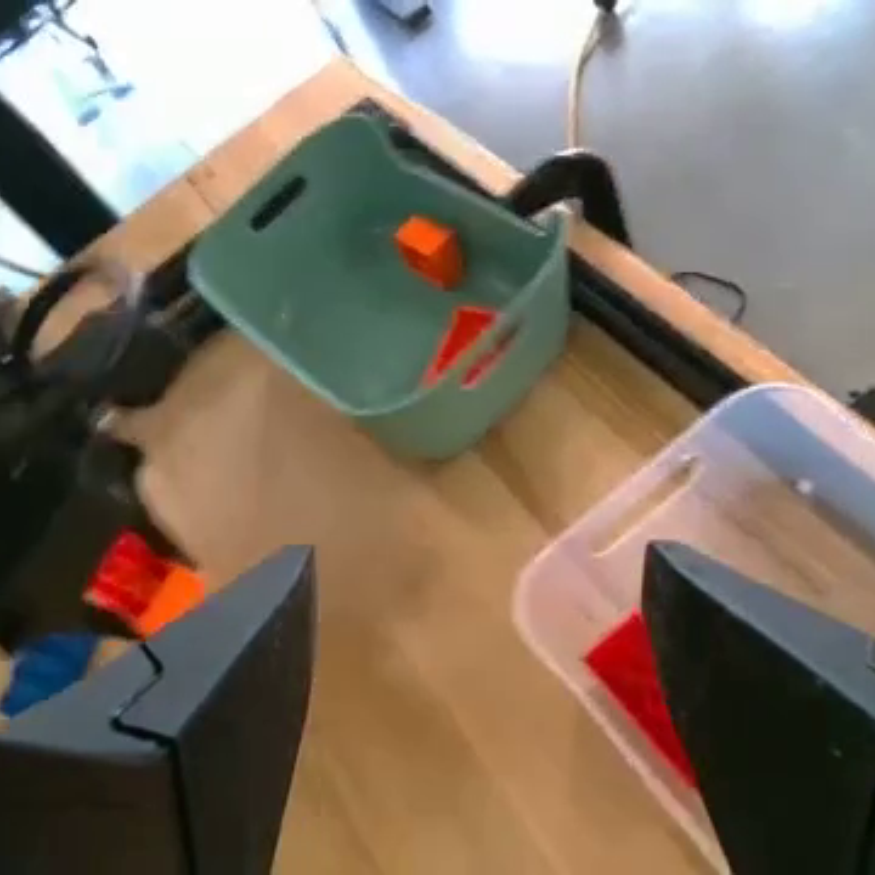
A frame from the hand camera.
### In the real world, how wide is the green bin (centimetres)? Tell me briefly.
The green bin measures 14.5 centimetres across.

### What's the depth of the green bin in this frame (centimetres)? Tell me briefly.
The range from the camera to the green bin is 50.0 centimetres.

